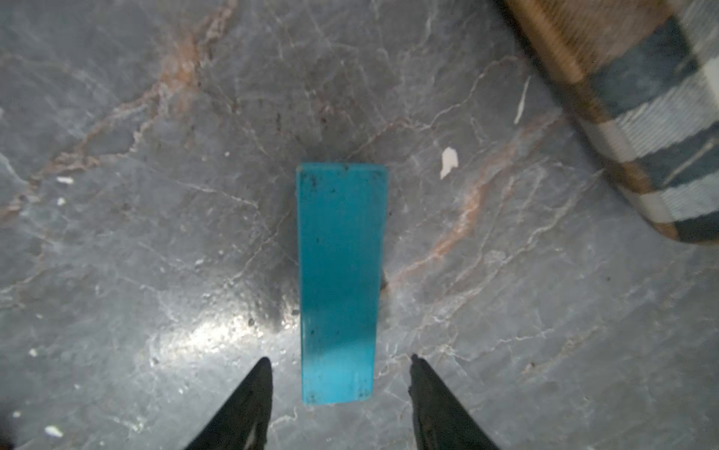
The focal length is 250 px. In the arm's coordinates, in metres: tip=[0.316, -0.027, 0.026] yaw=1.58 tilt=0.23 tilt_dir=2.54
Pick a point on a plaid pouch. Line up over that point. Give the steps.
Plaid pouch: at (630, 55)
Spot straight below the gripper: (347, 364)
Gap right in the picture ≈ 0.074 m
Gap up in the picture ≈ 0.097 m
Picture right, in the arm's axes = (cos(yaw), sin(yaw)) = (cos(1.58), sin(1.58)) = (-0.009, 1.000)
Picture up, in the arm's axes = (-sin(yaw), cos(yaw)) = (-1.000, -0.009)
Move = gap right × picture right + gap up × picture up = 0.074 × (-0.009, 1.000) + 0.097 × (-1.000, -0.009) = (-0.098, 0.073) m
Target = tip + move = (0.316, -0.027) + (-0.098, 0.073) = (0.218, 0.046) m
Length of the move = √((-0.098)² + 0.073²) = 0.122 m
Lined up before the move (within 0.02 m)? 0.122 ≥ 0.02, so no
